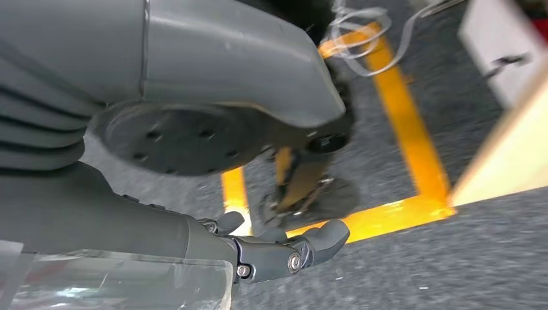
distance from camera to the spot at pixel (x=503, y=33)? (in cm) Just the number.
56.7

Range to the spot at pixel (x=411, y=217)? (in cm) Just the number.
59.7

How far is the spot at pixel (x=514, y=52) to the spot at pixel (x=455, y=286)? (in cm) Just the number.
47.1

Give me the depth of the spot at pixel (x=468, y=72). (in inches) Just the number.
25.9

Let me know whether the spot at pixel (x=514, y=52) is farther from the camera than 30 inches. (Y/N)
N

